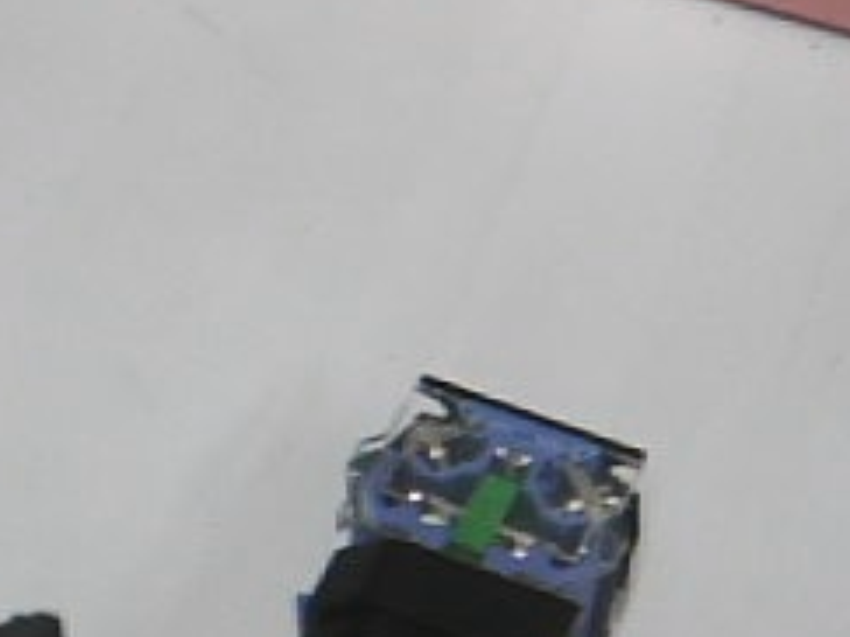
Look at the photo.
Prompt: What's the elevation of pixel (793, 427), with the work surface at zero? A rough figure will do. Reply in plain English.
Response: Relative to the work surface, the height of pixel (793, 427) is 0 cm.

